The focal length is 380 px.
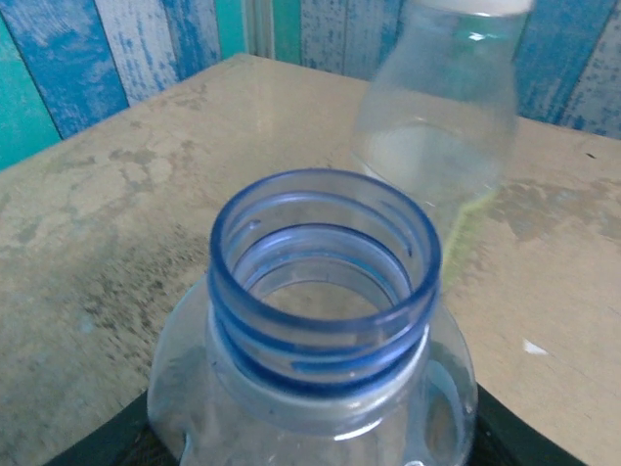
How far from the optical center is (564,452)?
5.1 cm

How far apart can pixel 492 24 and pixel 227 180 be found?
0.277 m

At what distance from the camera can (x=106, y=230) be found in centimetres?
30.6

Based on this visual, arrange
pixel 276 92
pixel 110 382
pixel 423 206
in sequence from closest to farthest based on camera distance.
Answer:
pixel 423 206
pixel 110 382
pixel 276 92

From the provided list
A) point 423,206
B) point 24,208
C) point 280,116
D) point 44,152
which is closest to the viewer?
point 423,206

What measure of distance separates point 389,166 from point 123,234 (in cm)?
23.7

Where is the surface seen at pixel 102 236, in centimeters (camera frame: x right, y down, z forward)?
(-16.5, 0.3, 30.2)

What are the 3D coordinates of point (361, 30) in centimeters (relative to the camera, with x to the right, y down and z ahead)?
(7.6, -30.3, 56.9)

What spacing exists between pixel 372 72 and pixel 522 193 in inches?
13.32

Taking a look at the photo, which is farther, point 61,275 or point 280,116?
point 280,116

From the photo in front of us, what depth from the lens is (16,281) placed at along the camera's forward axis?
266mm

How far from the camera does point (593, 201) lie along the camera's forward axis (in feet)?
1.158

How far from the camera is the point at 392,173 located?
0.502 ft

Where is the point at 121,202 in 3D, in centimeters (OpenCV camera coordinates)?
(-16.5, -2.7, 33.3)

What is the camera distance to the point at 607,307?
0.263m

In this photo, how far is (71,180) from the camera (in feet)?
1.159

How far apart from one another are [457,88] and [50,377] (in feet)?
0.839

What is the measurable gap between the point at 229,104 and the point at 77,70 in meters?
0.166

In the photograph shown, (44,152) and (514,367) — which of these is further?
(44,152)

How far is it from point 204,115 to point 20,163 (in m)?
0.194

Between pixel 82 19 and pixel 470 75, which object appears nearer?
pixel 470 75

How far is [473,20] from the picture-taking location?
0.118 meters

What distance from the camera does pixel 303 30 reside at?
2.019ft
